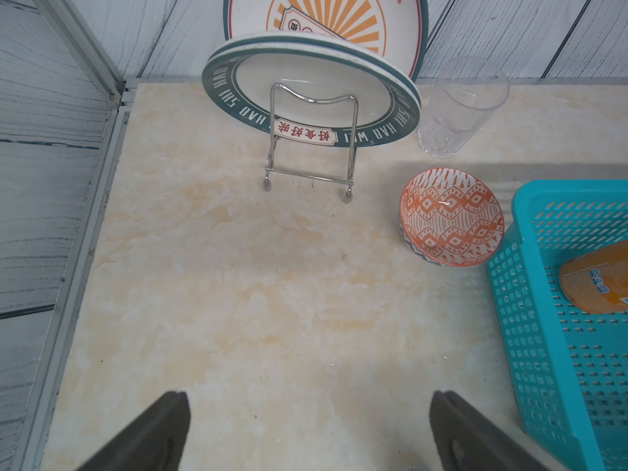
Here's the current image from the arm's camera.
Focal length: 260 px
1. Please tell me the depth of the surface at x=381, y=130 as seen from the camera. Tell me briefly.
The surface at x=381, y=130 sits about 29.5 cm away.
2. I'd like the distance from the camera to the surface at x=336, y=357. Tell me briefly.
Approximately 29.1 cm.
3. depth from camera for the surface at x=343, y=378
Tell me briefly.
The surface at x=343, y=378 sits about 28.3 cm away.
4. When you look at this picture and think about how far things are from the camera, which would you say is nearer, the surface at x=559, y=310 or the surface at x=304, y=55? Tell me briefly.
That would be the surface at x=304, y=55.
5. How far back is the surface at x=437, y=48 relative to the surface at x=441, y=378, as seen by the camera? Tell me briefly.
Estimated 14.6 cm.
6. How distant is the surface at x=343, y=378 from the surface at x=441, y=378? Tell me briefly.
Roughly 10.8 cm in a straight line.
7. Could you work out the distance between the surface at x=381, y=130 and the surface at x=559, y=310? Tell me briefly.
About 29.1 cm, straight-line.
